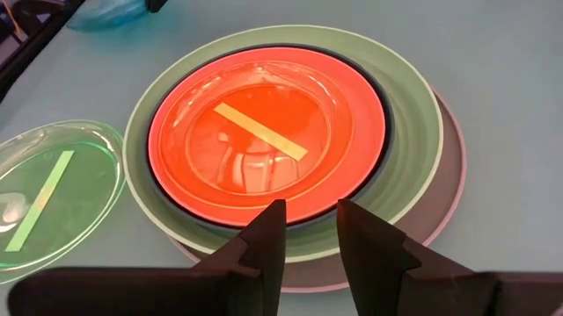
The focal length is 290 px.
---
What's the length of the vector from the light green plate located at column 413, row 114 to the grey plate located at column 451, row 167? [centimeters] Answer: 5 cm.
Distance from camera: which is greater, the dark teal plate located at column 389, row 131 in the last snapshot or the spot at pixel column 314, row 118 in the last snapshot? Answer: The spot at pixel column 314, row 118 in the last snapshot.
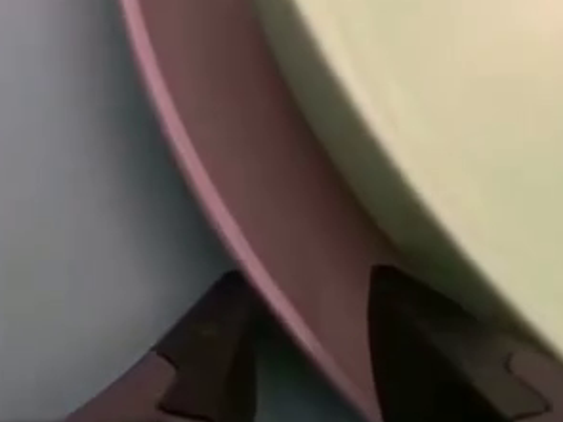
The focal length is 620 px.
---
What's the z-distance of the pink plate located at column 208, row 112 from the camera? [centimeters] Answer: 11 cm.
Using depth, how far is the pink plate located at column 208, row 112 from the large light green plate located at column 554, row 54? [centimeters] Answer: 11 cm.
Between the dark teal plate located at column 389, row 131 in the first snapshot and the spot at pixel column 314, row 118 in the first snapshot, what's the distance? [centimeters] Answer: 6 cm.
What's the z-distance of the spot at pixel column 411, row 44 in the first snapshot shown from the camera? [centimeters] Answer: 34 cm.
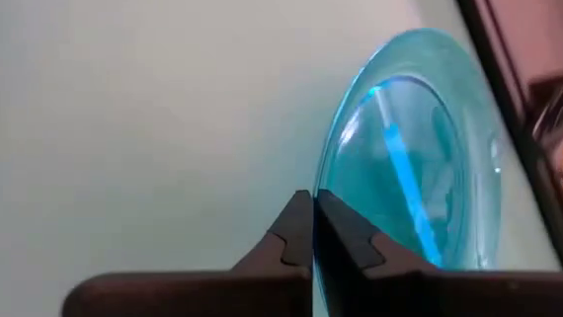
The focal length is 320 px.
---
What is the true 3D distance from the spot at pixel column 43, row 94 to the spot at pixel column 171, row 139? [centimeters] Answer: 4 cm.
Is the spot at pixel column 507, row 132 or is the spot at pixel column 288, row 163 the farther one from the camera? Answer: The spot at pixel column 507, row 132.
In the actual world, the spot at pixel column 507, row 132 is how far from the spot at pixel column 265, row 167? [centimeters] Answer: 17 cm.
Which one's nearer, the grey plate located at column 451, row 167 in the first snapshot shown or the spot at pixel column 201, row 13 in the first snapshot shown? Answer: The grey plate located at column 451, row 167 in the first snapshot shown.
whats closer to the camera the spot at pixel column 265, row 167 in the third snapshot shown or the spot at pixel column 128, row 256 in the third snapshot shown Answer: The spot at pixel column 128, row 256 in the third snapshot shown.
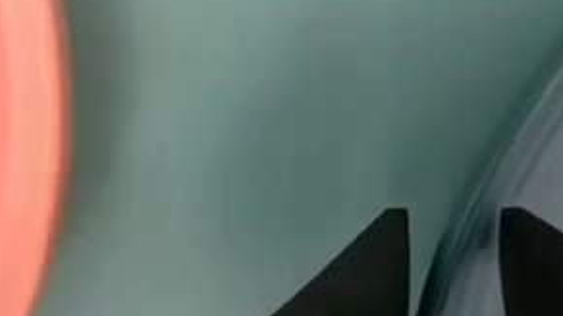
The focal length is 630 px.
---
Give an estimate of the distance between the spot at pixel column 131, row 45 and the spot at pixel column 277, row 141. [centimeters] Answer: 3 cm.
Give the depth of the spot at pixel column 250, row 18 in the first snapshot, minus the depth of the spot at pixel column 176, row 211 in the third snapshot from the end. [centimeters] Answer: 29 cm.
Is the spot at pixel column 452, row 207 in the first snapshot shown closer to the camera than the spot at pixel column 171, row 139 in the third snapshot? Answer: No.
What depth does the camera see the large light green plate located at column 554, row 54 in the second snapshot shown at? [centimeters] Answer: 17 cm.
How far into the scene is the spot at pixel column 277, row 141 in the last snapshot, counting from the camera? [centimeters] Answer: 12 cm.
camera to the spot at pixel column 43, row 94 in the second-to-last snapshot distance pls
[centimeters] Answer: 10 cm.
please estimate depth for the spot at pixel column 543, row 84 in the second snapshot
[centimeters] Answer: 16 cm.
